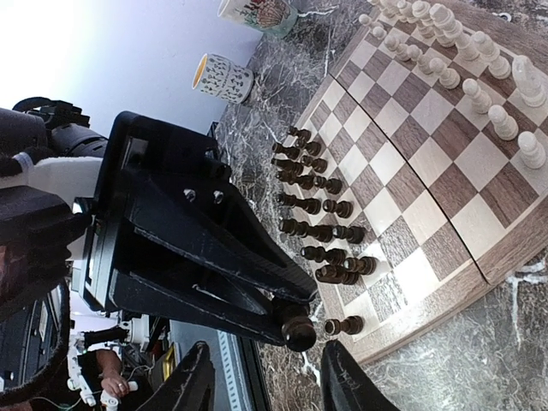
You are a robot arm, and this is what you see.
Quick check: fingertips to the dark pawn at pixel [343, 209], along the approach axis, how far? 167 millimetres
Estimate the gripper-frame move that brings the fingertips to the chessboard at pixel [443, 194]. right: 123 millimetres; up: 18 millimetres; forward: 103 millimetres
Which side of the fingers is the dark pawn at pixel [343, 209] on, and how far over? right: 68 millimetres
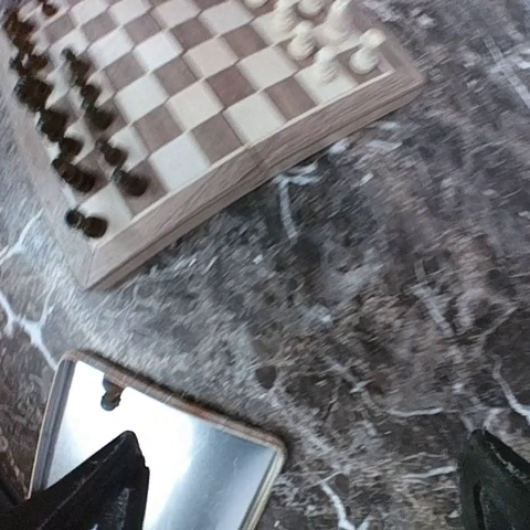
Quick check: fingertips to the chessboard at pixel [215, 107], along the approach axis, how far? 195 millimetres
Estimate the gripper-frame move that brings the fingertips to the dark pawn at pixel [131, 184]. left: 107 millimetres; up: 40 millimetres; forward: 154 millimetres
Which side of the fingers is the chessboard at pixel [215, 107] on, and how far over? left: 59 millimetres
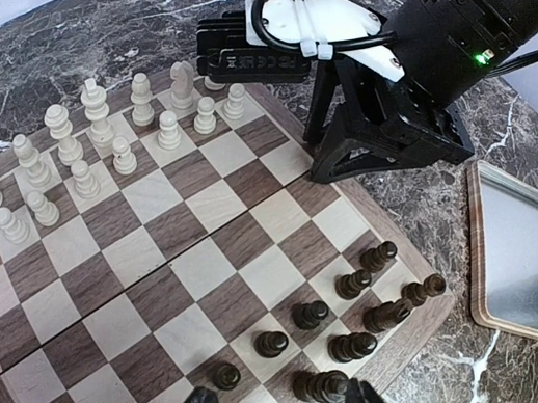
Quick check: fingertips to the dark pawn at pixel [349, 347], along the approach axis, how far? 67 millimetres
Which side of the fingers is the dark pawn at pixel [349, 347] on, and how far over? right: 36 millimetres
